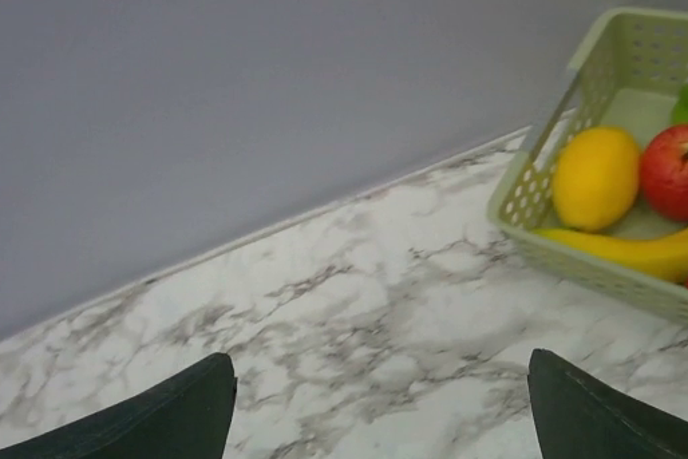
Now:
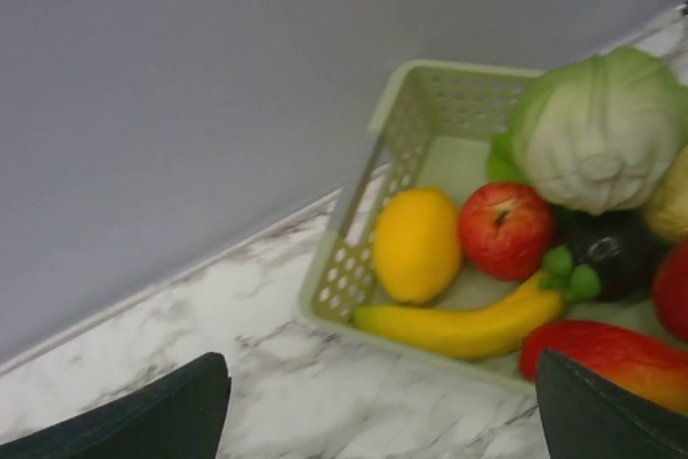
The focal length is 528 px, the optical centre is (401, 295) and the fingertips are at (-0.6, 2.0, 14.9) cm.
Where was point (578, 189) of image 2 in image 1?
out of view
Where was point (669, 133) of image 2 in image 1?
out of view
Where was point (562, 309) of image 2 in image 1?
out of view
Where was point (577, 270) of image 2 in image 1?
out of view
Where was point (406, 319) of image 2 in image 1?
[578, 240]
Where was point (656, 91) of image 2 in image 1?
out of view
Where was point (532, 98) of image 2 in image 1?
out of view
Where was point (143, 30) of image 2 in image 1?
out of view
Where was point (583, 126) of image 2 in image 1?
out of view
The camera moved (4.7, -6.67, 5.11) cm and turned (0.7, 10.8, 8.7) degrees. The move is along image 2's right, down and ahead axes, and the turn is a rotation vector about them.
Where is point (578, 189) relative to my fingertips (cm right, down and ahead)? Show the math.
In image 1: out of view, so can't triangulate
Depth by eye ≈ 28.2 cm
Right of the camera ≈ 9.6 cm
Down from the camera ≈ -5.7 cm
Offset = (right, down, depth) − fingertips = (9.6, -5.7, 28.2) − (-0.6, 2.0, 14.9) = (10.2, -7.7, 13.3) cm
Between the fingers? no
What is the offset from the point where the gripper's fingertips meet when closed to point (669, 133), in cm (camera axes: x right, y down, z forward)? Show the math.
In image 1: out of view, so can't triangulate
Depth by eye ≈ 27.2 cm
Right of the camera ≈ 14.0 cm
Down from the camera ≈ -8.5 cm
Offset = (right, down, depth) − fingertips = (14.0, -8.5, 27.2) − (-0.6, 2.0, 14.9) = (14.6, -10.5, 12.3) cm
Between the fingers? no
